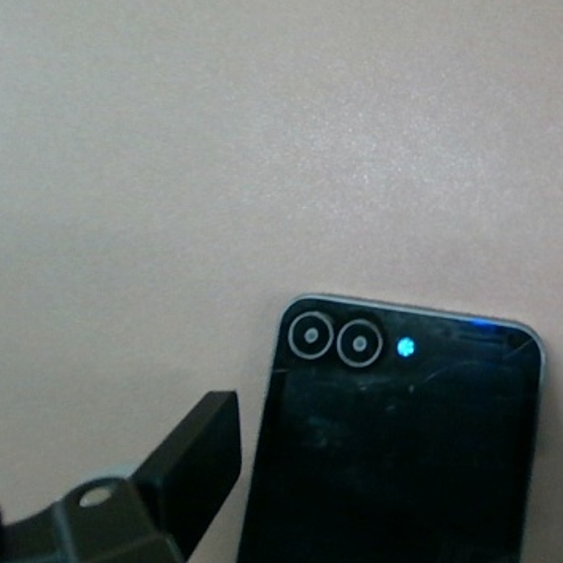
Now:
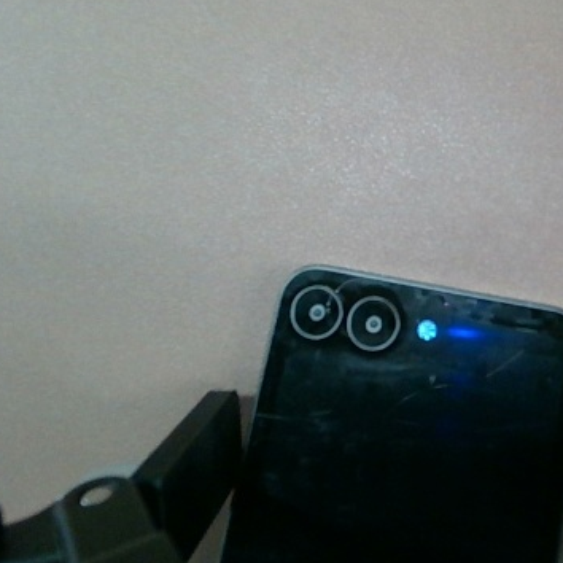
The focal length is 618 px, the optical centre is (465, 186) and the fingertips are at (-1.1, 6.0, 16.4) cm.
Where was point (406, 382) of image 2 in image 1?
[388, 391]
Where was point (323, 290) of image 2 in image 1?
[316, 316]
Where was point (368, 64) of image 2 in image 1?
[348, 111]
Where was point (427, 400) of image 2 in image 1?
[407, 406]
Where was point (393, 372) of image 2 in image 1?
[378, 384]
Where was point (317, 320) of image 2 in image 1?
[311, 342]
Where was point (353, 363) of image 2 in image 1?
[344, 377]
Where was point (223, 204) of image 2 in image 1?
[226, 239]
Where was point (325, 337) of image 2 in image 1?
[318, 356]
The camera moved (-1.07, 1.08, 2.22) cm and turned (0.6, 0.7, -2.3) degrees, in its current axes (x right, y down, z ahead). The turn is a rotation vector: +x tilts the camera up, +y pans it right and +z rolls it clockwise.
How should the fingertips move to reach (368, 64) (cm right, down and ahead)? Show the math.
Same point in image 1: (348, 111)
Lens distortion: small
Corrected for the turn = (348, 111) rotated by (-0.6, -0.7, 2.3) degrees = (343, 113)
Parallax in y = 113 - 64 = 49 px
Pixels from centre = 113 - 186 = -73 px
Depth = (focal length * move down - pixels from centre * move ahead) / parallax = (618 * 1.08 - (-73) * 2.22) / 49 = (667.44 - (-162.06)) / 49 = 829.5 / 49 = 16.9 cm
Right of the camera = (x - centre x) * depth / focal length = (368 - 465) * 16.9 / 618 = -2.7 cm
Down from the camera = (y - centre y) * depth / focal length = (64 - 186) * 16.9 / 618 = -3.3 cm
Offset = (right, down, depth) - fingertips = (-2.7, -3.3, 16.9) - (-1.1, 6.0, 16.4) = (-1.6, -9.3, 0.5) cm
If I closed now, would that point be between the fingertips? no
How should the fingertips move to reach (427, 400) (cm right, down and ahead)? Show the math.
Same point in image 1: (407, 406)
Lens distortion: small
Corrected for the turn = (407, 406) rotated by (-0.6, -0.7, 2.3) degrees = (390, 411)
Parallax in x = 390 - 427 = -37 px
Pixels from centre = 390 - 465 = -75 px
Depth = (focal length * move right - pixels from centre * move ahead) / parallax = (618 * (-1.07) - (-75) * 2.22) / (-37) = (-661.26 - (-166.5)) / (-37) = -494.76 / (-37) = 13.4 cm
Right of the camera = (x - centre x) * depth / focal length = (427 - 465) * 13.4 / 618 = -0.8 cm
Down from the camera = (y - centre y) * depth / focal length = (400 - 186) * 13.4 / 618 = 4.6 cm
Offset = (right, down, depth) - fingertips = (-0.8, 4.6, 13.4) - (-1.1, 6.0, 16.4) = (0.3, -1.4, -3.0) cm
If I closed now, would that point be between the fingertips? maybe
